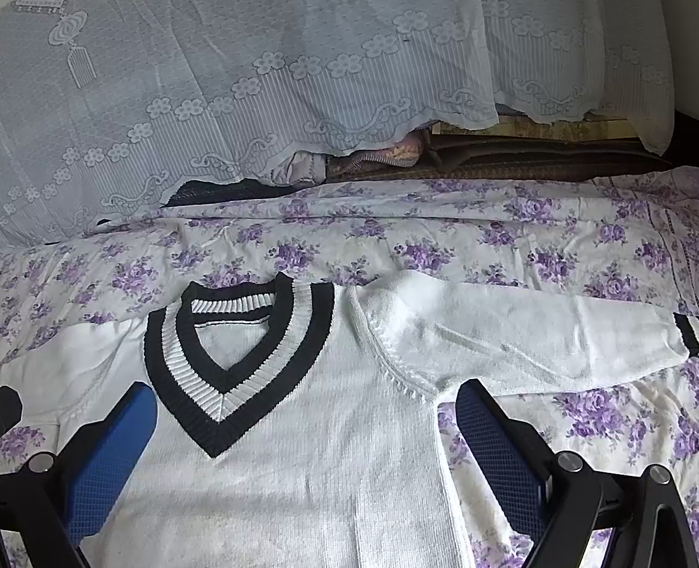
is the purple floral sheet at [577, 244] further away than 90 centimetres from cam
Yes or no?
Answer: No
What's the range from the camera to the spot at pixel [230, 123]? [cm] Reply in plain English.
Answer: Relative to the camera, the spot at pixel [230, 123] sits at a depth of 56.8 centimetres.
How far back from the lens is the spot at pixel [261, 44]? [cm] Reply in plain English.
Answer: Relative to the camera, the spot at pixel [261, 44] sits at a depth of 48.2 centimetres.
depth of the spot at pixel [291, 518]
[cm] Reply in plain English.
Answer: From the lens, the spot at pixel [291, 518] is about 21.4 centimetres away.
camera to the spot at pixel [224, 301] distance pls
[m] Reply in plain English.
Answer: The spot at pixel [224, 301] appears at a camera distance of 0.428 metres.
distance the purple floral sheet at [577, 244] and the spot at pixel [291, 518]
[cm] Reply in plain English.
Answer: The Euclidean distance from the purple floral sheet at [577, 244] to the spot at pixel [291, 518] measures 41.8 centimetres.
